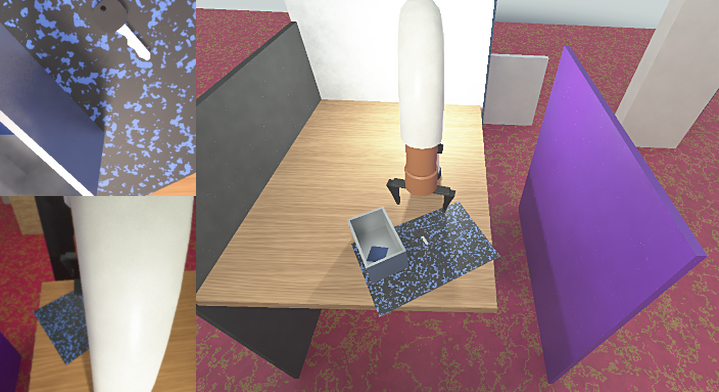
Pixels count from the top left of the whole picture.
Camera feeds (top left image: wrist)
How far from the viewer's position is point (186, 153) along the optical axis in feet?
0.999

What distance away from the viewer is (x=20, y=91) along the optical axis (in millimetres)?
231

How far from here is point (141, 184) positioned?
1.084 ft

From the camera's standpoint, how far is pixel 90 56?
0.869 feet

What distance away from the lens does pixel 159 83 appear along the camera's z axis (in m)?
0.270

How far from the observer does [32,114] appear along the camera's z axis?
0.228 meters

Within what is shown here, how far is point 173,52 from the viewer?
25.6 cm

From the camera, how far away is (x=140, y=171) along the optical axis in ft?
1.053

